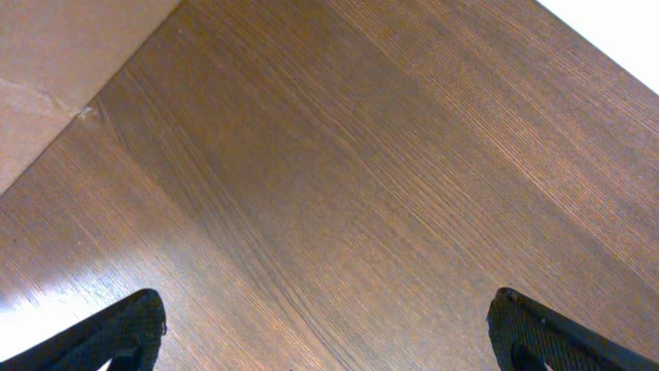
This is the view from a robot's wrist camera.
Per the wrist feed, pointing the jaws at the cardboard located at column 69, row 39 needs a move up.
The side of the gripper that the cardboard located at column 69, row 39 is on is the left.
